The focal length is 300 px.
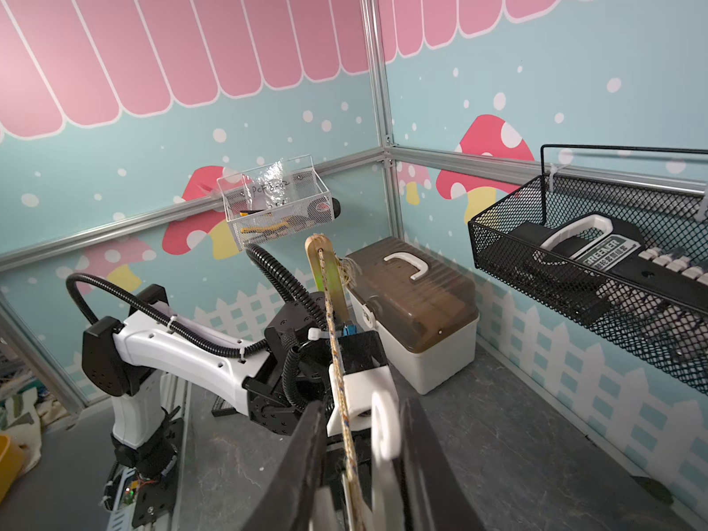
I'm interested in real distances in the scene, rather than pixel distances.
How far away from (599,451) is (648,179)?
0.43m

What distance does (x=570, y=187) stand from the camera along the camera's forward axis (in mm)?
419

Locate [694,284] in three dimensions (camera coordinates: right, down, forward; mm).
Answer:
(325, 17, 279)

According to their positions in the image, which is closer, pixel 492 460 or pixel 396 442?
pixel 396 442

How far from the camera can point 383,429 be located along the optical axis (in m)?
0.08

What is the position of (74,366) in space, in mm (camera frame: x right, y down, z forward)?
(-734, 247, 797)

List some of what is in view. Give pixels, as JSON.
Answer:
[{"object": "white clothespin", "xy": [383, 427]}, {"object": "black mesh basket", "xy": [514, 239]}, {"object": "cord", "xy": [332, 331]}]

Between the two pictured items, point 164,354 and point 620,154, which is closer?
point 164,354

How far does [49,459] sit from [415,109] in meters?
1.18

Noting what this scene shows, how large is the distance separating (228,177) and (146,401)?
1.628ft

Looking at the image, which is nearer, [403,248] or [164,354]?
[164,354]

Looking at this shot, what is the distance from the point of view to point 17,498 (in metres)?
0.65

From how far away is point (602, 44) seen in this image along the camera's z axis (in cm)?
37.0

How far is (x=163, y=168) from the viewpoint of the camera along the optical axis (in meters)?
0.72

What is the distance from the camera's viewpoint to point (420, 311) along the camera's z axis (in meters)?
0.57

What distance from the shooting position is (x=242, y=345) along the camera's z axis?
1.205 ft

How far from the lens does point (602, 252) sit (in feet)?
1.10

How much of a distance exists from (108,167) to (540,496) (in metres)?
1.04
